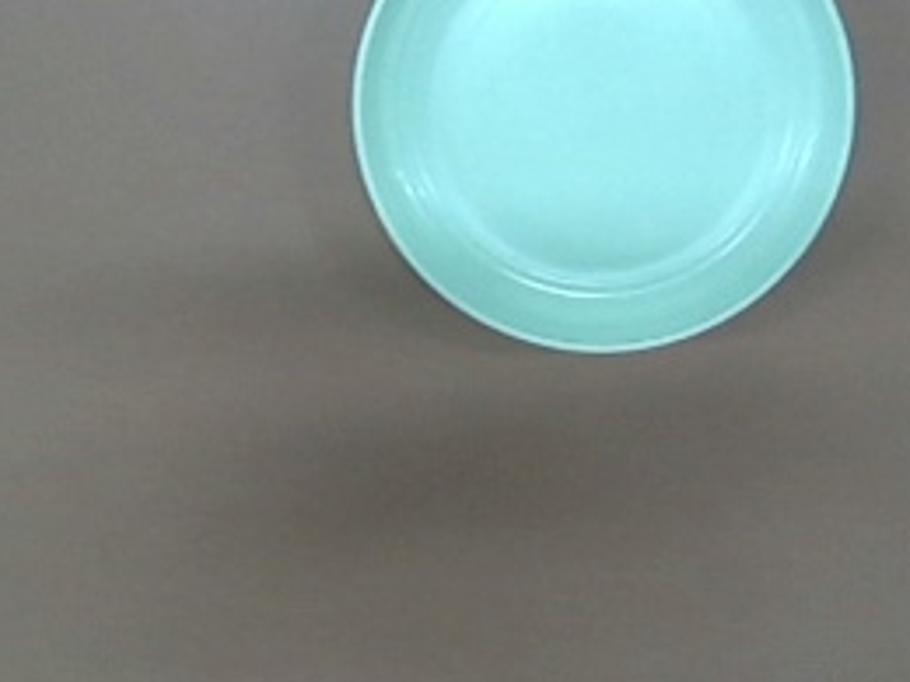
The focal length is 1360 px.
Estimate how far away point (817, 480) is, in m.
0.592
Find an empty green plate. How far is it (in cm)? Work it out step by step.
Location: (603, 103)
Edges: (351, 104), (855, 104)
Apparent size = 855 - 351 = 504 px
Real size ~ 19.9 cm
Depth = focal length * real size / apparent size = 1360 * 19.9 / 504 = 53.7 cm
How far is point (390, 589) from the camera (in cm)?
60.4
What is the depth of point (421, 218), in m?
0.553
